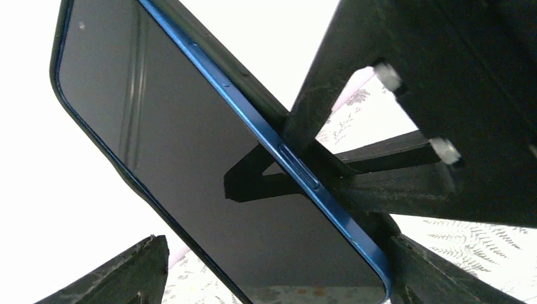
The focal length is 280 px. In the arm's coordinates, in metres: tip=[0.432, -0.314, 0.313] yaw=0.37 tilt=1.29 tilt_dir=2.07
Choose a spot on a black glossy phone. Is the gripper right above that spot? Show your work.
Black glossy phone: at (178, 129)
Going straight down, the gripper lands at: (275, 250)
Error right in the image ≈ -0.016 m
Error up in the image ≈ 0.027 m
Image right, in the arm's axes = (cos(yaw), sin(yaw)) = (cos(0.37), sin(0.37)) = (0.932, 0.362)
Image up, in the arm's axes = (-sin(yaw), cos(yaw)) = (-0.362, 0.932)
Move = error right × image right + error up × image up = -0.016 × (0.932, 0.362) + 0.027 × (-0.362, 0.932) = (-0.025, 0.019) m
New position = tip + move = (0.432, -0.314) + (-0.025, 0.019) = (0.407, -0.295) m
Distance to move = √((-0.025)² + 0.019²) = 0.031 m
Lined up (within 0.02 m)? 0.031 ≥ 0.02, so no
